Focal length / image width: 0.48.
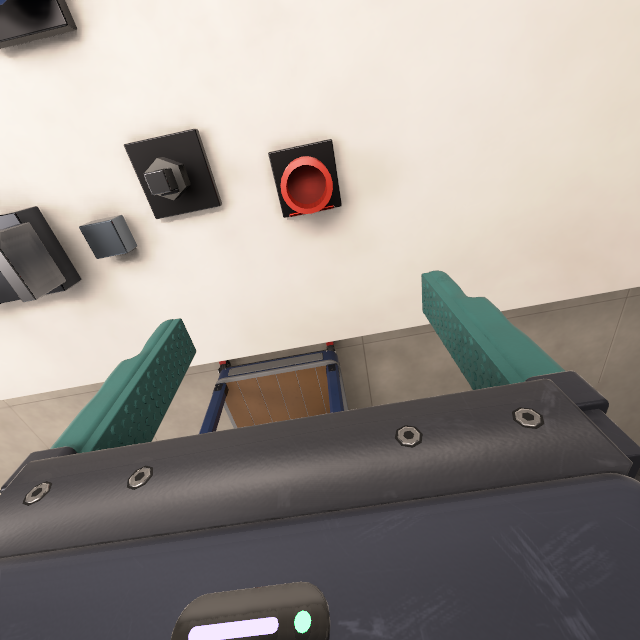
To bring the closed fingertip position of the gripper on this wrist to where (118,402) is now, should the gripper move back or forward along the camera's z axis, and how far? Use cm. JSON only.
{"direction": "back", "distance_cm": 4.9}

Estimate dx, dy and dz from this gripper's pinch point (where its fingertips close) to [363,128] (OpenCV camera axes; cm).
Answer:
(6.8, -26.0, 29.2)

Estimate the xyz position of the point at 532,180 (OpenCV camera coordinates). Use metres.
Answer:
(0.320, -0.210, 0.487)

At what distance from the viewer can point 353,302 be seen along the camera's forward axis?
0.579 metres

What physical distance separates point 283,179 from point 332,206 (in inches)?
2.91

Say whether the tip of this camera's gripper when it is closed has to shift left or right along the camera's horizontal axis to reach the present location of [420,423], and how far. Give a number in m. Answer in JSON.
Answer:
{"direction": "right", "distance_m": 0.027}

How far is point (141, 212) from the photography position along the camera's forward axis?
1.599 ft

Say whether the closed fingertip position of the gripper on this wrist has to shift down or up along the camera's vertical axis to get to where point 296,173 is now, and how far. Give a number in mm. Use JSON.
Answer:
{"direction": "up", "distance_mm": 191}

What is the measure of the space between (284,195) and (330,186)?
60 millimetres

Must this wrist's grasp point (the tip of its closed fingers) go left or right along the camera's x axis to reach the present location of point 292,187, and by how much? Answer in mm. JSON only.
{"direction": "left", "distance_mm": 29}

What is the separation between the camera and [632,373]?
66.61 inches

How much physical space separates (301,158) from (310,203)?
65 millimetres

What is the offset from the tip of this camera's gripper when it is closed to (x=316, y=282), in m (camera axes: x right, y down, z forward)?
(0.002, -0.062, 0.404)

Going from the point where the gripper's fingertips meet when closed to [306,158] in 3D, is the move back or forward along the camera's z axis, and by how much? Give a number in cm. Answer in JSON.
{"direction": "forward", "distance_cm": 24.1}

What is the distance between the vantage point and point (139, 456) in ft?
0.214

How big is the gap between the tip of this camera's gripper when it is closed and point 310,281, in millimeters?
408

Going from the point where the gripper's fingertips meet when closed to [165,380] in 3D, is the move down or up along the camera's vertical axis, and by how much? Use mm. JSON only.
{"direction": "down", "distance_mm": 27}

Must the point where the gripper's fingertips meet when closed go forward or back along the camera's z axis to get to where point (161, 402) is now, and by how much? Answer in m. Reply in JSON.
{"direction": "back", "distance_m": 0.029}

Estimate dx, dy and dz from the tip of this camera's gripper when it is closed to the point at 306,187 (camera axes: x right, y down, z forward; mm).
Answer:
(-10, -176, 286)

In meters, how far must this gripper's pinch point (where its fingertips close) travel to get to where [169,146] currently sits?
0.410
